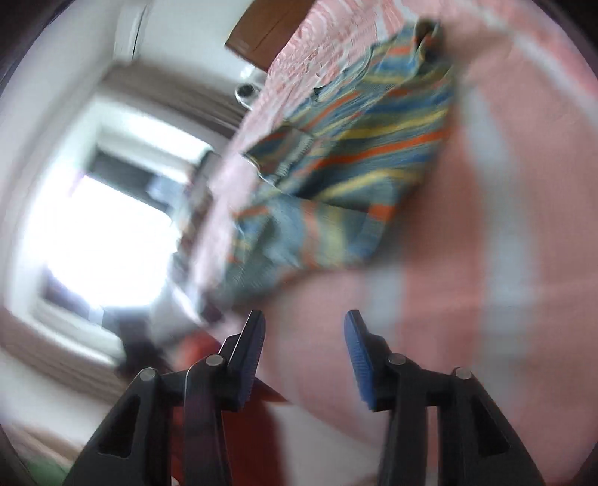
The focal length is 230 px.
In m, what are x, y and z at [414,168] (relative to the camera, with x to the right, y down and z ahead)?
(0.078, -0.062, 0.139)

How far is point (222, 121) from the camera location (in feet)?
6.764

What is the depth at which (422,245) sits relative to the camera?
12.4 centimetres

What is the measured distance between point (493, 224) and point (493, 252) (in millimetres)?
16

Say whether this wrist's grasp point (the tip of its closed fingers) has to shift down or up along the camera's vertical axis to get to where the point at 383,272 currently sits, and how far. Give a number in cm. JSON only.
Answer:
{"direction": "up", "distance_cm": 2.6}

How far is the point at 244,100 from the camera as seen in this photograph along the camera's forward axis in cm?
182.4

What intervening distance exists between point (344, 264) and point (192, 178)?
8.903 feet

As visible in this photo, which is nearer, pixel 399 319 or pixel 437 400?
pixel 437 400

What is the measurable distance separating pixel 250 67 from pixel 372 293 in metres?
2.455

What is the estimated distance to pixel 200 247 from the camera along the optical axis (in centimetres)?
72.4

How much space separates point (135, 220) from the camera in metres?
2.318

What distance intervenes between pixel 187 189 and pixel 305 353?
2864 mm

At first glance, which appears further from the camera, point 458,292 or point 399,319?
point 399,319

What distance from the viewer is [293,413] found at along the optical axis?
0.171m

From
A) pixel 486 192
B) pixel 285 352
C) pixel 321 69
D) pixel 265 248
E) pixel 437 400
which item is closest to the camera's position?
pixel 437 400

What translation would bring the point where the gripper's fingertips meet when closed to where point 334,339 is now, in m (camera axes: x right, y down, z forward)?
(0.022, 0.023, 0.028)

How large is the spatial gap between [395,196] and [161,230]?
3017 millimetres

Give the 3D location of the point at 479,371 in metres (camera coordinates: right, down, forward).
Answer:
(0.084, 0.055, 0.075)

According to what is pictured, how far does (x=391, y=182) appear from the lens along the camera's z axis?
0.144 meters

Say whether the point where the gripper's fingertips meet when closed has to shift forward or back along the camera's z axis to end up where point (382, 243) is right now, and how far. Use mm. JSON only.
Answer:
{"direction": "forward", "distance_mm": 21}

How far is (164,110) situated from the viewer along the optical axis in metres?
1.761

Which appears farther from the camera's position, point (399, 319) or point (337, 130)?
point (337, 130)

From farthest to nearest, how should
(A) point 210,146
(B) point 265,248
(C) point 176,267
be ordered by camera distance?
(A) point 210,146 > (C) point 176,267 > (B) point 265,248

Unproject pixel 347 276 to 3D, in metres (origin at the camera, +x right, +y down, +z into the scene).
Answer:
(0.033, 0.014, 0.166)

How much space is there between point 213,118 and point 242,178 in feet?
6.841

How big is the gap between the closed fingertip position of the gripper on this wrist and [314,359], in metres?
0.060

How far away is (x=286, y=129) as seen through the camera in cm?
40.8
